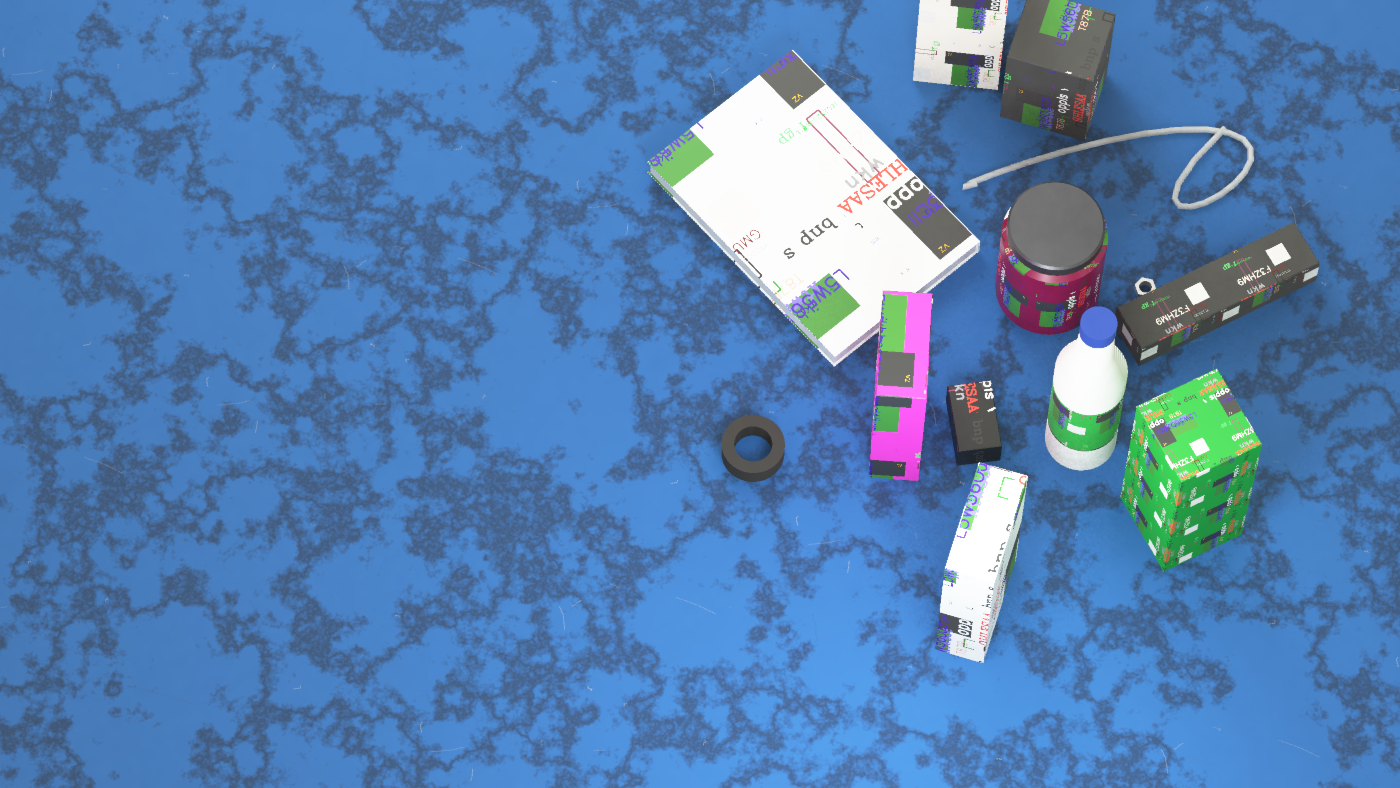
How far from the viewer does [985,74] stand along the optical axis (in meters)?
5.39

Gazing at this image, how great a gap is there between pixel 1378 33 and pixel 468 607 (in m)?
0.95

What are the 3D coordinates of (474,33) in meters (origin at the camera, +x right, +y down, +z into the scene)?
(-0.195, -0.312, 5.436)

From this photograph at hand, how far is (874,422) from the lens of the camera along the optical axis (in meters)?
5.16

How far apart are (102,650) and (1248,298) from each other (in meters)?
1.01

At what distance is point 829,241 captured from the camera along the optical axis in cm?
533.5

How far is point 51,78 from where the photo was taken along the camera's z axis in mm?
5415

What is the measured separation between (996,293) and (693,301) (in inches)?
10.12

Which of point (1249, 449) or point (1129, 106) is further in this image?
point (1129, 106)

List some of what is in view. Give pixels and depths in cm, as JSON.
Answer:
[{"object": "box", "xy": [973, 423], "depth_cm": 525.6}]

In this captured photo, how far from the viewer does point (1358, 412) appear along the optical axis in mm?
5298

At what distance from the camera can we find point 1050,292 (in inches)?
206.33

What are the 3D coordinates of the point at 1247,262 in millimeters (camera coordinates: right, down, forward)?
(463, -111, 5313)

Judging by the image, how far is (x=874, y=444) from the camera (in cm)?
520.5

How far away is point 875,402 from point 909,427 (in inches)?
2.14

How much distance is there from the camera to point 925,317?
16.873 ft
